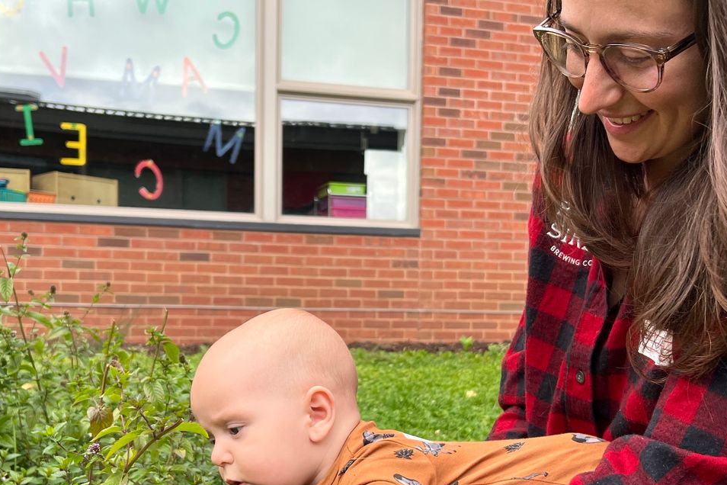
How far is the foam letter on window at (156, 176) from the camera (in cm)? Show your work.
Edge pixels: (144, 159), (154, 201)
Actual size ≈ 32.8 cm
Apparent size = √((154 − 144)² + (201 − 159)²) = 43 px
Focal length ≈ 880 px
Depth = focal length × actual size / apparent size = 880 × 32.8 / 43 = 671.3 cm
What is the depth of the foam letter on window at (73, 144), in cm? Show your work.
Edge pixels: (73, 122), (73, 166)
Actual size ≈ 33.2 cm
Apparent size = 166 − 122 = 44 px
Depth = focal length × actual size / apparent size = 880 × 33.2 / 44 = 664.0 cm
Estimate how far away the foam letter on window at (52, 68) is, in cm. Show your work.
Edge pixels: (62, 46), (61, 87)
Actual size ≈ 30.2 cm
Apparent size = √((62 − 61)² + (87 − 46)²) = 41 px
Depth = focal length × actual size / apparent size = 880 × 30.2 / 41 = 648.2 cm
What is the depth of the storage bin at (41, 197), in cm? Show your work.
Edge pixels: (27, 196), (56, 198)
Actual size ≈ 21.6 cm
Apparent size = √((56 − 27)² + (198 − 196)²) = 29 px
Depth = focal length × actual size / apparent size = 880 × 21.6 / 29 = 655.4 cm
